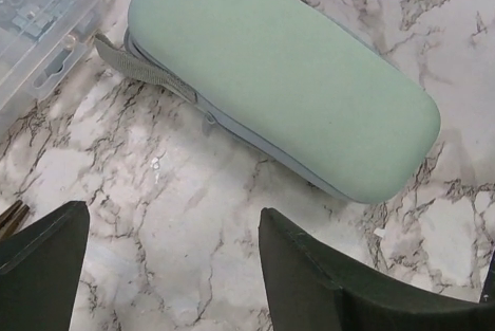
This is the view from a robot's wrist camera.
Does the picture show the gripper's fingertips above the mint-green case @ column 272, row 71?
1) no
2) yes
1
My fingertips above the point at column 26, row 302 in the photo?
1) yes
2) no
1
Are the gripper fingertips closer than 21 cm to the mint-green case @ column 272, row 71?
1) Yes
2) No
1
